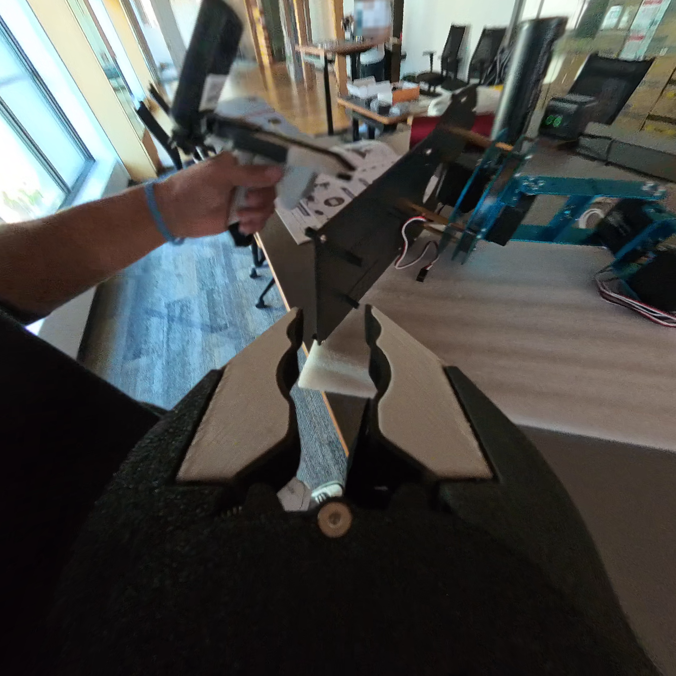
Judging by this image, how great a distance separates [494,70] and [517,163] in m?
3.747

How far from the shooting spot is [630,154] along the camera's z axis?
0.494 meters

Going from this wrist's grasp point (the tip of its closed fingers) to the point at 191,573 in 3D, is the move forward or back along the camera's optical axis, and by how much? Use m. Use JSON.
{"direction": "back", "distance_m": 0.107}

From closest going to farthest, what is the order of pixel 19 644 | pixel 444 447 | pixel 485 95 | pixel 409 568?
pixel 409 568, pixel 444 447, pixel 19 644, pixel 485 95

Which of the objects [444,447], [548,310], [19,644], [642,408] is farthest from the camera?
[548,310]

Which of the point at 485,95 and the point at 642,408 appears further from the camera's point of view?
the point at 485,95

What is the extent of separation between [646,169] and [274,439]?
2.287 feet

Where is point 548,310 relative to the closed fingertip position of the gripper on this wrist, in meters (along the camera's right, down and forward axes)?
(0.202, -0.011, 0.120)

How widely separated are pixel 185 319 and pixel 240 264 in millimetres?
659

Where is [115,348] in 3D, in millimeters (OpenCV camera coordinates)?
(-1453, 66, 1853)

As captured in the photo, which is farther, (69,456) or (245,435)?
(69,456)

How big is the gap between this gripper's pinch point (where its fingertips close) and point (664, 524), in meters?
0.224

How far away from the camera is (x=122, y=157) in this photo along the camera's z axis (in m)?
3.640

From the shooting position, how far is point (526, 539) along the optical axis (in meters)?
0.052

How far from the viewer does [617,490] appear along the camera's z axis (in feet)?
0.573

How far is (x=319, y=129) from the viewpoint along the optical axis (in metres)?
4.244

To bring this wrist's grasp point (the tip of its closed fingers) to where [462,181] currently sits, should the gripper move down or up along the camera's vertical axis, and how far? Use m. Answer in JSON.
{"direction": "up", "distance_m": 0.139}

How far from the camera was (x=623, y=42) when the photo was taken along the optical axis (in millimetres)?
2954

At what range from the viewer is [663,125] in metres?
2.857

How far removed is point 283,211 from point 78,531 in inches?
17.60

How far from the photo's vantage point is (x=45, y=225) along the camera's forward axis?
28.0 centimetres

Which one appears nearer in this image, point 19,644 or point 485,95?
point 19,644

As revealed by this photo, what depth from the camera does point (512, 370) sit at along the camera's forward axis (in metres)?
0.234

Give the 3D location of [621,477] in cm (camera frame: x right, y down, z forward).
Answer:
(17.9, 8.8, 17.9)

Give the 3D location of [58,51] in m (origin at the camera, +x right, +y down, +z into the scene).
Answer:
(-2.866, -2.942, 2.910)

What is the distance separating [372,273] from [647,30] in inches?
192.28

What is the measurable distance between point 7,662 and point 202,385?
194mm
